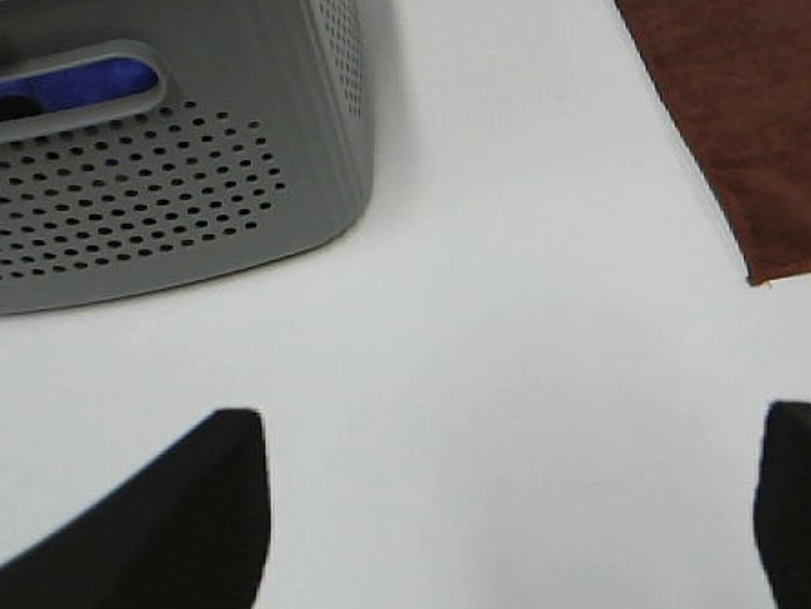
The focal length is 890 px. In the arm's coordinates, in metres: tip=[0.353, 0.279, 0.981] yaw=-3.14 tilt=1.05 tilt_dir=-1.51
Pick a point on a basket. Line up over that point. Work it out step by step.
Basket: pixel (231, 168)
Going straight down, the gripper lands: below the image
Error right in the image ≈ -0.142 m
Error up in the image ≈ 0.231 m
Image right, in the arm's axes = (cos(yaw), sin(yaw)) = (cos(-3.14), sin(-3.14)) = (-1.000, -0.002)
Image up, in the arm's axes = (-sin(yaw), cos(yaw)) = (0.002, -1.000)
Move = error right × image right + error up × image up = -0.142 × (-1.000, -0.002) + 0.231 × (0.002, -1.000) = (0.142, -0.231) m
Target = tip + move = (0.353, 0.279) + (0.142, -0.231) = (0.495, 0.048) m
Length of the move = √(0.142² + (-0.231)²) = 0.271 m
Lined up already (within 0.02 m)? 0.271 ≥ 0.02, so no
